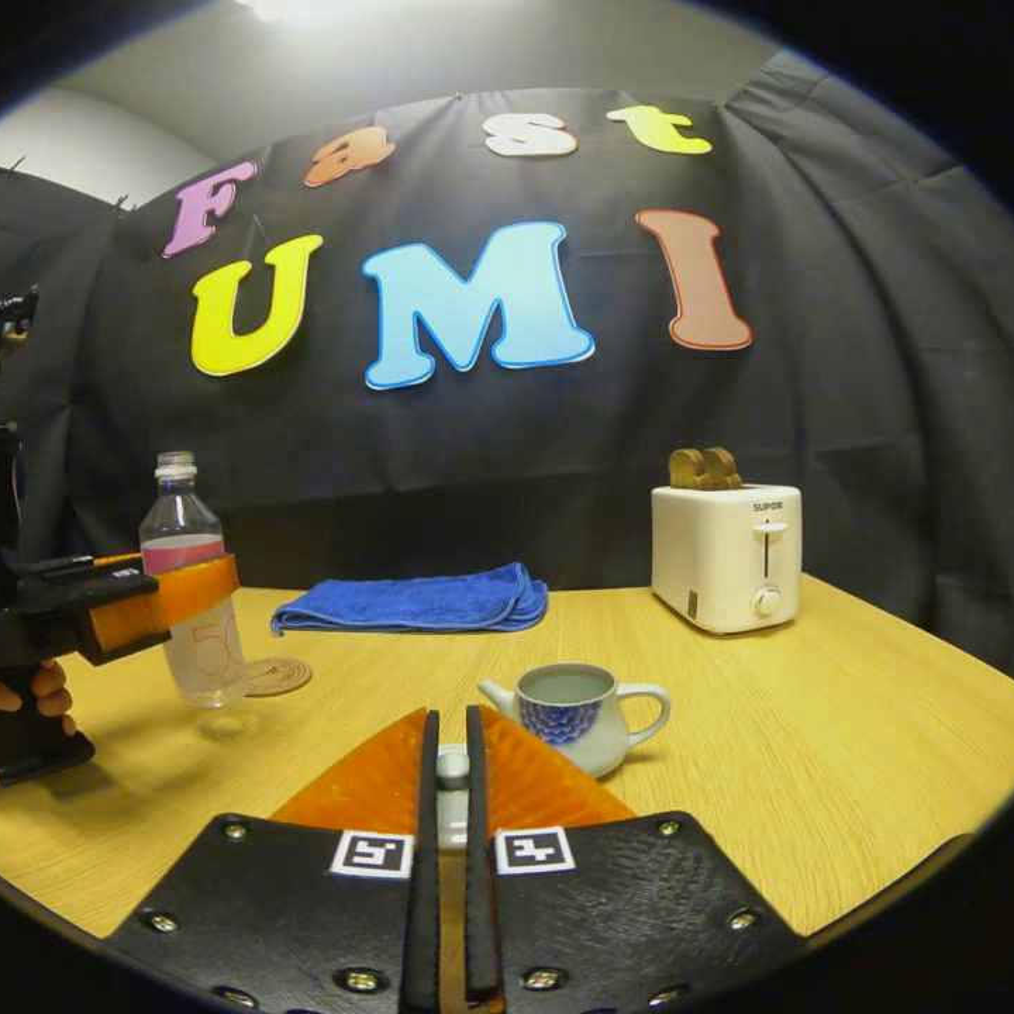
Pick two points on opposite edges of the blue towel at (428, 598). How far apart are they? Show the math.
Actual size ≈ 33.1 cm
Endpoints: (291, 602), (546, 596)
Size in pixels = sqrt((546 - 291)^2 + (602 - 596)^2) = 255 px
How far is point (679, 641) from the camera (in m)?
0.399
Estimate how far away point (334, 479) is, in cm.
68.3
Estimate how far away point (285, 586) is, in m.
0.718
